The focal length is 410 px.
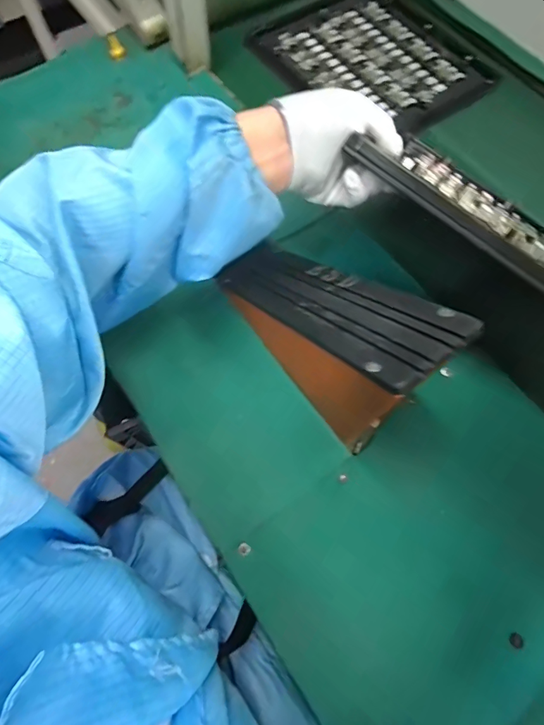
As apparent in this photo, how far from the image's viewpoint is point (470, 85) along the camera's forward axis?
0.594 metres

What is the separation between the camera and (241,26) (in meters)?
0.623

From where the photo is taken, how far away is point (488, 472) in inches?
17.40

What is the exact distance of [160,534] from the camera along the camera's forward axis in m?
0.481

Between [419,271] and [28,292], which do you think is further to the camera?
[419,271]

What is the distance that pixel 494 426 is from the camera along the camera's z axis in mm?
456

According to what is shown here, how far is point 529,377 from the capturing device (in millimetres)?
444

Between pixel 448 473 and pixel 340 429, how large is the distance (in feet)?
0.490

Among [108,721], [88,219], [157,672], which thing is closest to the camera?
[108,721]

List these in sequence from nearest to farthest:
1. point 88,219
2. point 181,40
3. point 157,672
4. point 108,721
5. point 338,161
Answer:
point 108,721 < point 157,672 < point 88,219 < point 338,161 < point 181,40

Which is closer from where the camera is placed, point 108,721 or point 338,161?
point 108,721

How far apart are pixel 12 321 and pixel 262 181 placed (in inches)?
7.37

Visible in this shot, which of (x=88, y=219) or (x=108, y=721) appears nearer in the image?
(x=108, y=721)

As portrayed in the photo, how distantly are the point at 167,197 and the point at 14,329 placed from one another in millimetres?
136

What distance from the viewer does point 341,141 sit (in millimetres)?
302

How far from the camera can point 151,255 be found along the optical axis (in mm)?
306

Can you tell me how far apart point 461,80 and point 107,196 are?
0.609 metres

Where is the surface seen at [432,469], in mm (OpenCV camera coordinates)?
(184, 122, 479)

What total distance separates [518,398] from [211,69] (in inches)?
24.99

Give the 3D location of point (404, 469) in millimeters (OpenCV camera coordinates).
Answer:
(157, 125, 495)

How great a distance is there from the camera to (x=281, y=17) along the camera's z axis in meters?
0.633

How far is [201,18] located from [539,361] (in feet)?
1.963

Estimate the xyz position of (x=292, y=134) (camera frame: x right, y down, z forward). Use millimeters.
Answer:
(15, -164, 284)
